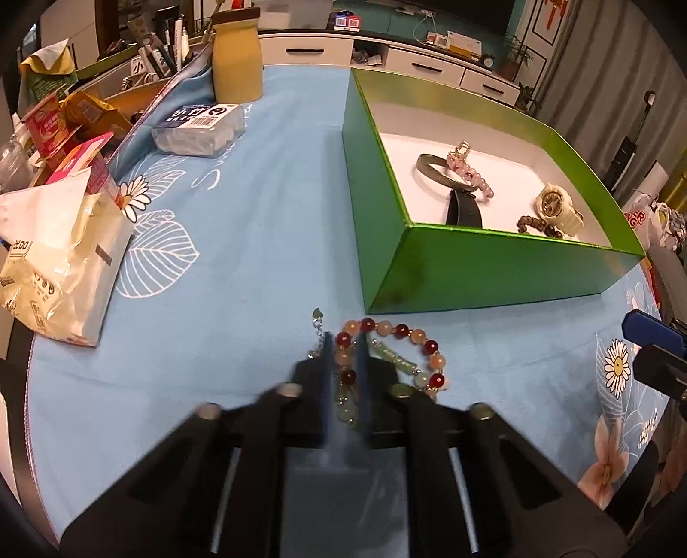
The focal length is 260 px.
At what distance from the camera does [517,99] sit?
5.515 ft

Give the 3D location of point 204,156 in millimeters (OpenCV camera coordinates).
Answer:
(-130, -108, 204)

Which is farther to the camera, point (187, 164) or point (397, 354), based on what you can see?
point (187, 164)

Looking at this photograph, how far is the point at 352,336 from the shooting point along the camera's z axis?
13.4 cm

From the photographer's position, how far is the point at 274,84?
0.318 m

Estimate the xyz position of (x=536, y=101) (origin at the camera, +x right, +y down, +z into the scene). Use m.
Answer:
(1.910, -1.687, 1.655)

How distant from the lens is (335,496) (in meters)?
0.092

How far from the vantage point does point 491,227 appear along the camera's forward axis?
0.198 m

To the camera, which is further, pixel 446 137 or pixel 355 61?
pixel 355 61

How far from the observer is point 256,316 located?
0.137 m

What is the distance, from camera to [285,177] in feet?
0.647

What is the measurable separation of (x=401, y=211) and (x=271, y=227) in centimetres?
10.6

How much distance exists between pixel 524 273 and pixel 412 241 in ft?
0.263

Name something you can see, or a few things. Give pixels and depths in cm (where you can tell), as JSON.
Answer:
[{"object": "yellow bottle", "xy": [236, 60], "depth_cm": 22.6}, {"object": "green box", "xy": [494, 271], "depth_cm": 11.4}, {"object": "clear plastic case", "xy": [202, 129]}, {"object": "tissue pack", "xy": [56, 258]}]

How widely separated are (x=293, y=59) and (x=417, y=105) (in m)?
1.606

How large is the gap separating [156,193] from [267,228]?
0.115 m

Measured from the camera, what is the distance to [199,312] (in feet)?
0.434

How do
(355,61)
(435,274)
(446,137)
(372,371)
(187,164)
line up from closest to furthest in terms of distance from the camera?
(372,371) → (435,274) → (187,164) → (446,137) → (355,61)
